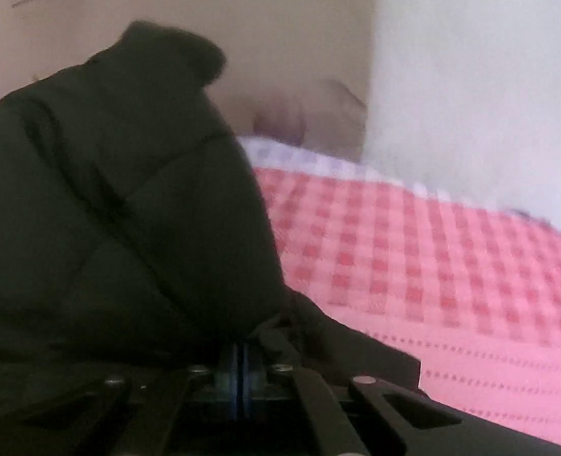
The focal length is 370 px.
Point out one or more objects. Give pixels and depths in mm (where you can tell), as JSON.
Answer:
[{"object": "pink checked bedspread", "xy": [447, 270], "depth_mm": 263}, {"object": "jacket", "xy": [66, 239]}, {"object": "white wall", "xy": [497, 50], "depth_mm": 285}]

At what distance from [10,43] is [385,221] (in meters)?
0.657

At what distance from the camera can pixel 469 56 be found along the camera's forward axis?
299 millimetres

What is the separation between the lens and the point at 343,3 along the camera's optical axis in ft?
1.009

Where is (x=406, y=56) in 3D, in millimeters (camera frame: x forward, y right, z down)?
(324, 122, -164)

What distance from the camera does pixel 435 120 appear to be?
34.6cm

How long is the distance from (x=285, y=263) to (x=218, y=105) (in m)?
0.223

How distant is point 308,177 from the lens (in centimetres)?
36.7

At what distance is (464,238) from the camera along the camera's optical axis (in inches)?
11.65

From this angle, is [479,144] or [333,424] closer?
[333,424]

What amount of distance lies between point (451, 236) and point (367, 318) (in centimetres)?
12.5

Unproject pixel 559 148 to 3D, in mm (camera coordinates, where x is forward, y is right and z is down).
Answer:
(299, 279, -85)

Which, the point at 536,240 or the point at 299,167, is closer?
the point at 536,240

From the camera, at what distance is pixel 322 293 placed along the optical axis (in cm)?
24.3

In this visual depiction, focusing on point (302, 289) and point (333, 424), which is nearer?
point (333, 424)

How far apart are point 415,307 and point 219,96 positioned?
0.297 metres

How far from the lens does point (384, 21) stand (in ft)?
1.025

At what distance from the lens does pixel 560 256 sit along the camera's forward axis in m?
0.281
